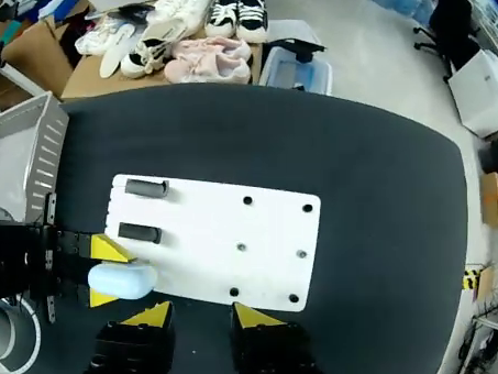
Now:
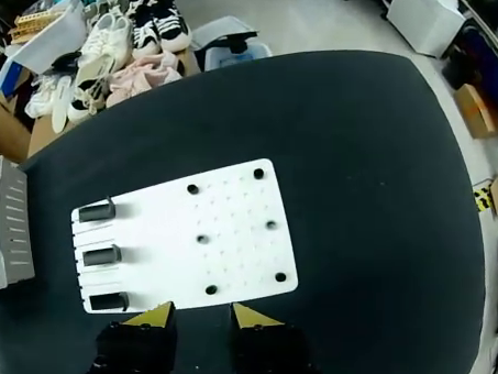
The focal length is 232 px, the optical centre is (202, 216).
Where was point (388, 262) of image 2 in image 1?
[376, 314]
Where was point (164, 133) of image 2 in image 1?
[233, 134]
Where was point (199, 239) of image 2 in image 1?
[239, 246]
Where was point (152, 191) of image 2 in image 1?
[207, 187]
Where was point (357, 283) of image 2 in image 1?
[347, 323]
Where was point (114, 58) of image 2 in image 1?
[187, 26]
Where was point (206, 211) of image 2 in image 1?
[252, 224]
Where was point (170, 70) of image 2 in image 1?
[242, 62]
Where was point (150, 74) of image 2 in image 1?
[221, 57]
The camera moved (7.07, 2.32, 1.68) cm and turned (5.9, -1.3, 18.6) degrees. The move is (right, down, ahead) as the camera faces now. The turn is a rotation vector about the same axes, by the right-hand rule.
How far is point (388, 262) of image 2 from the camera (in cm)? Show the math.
In image 1: (376, 314)
Lens distortion: too large to triangulate
Depth ≈ 22.2 cm
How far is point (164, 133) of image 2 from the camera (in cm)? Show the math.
In image 1: (233, 134)
Lens distortion: too large to triangulate
Depth ≈ 31.1 cm
